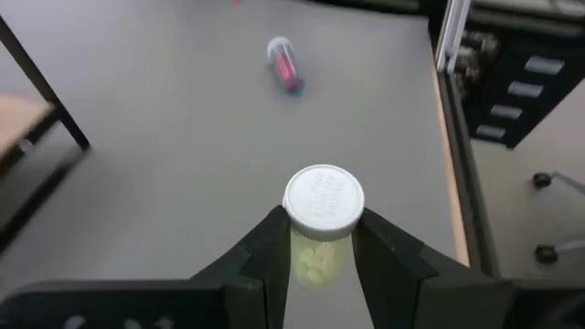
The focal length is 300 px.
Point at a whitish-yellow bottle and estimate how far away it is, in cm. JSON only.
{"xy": [324, 192], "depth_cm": 9.2}
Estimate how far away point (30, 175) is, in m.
0.202
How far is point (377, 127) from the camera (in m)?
0.244
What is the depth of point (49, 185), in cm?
19.9
